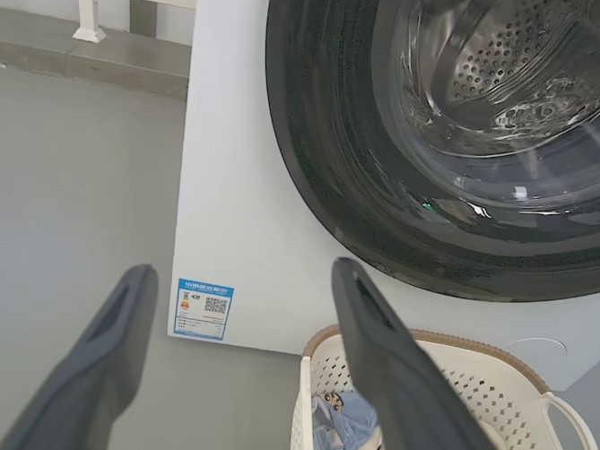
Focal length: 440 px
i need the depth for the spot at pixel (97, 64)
approximately 91.0 cm
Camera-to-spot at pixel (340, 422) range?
approximately 50.7 cm
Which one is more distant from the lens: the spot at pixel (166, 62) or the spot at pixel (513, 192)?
the spot at pixel (166, 62)
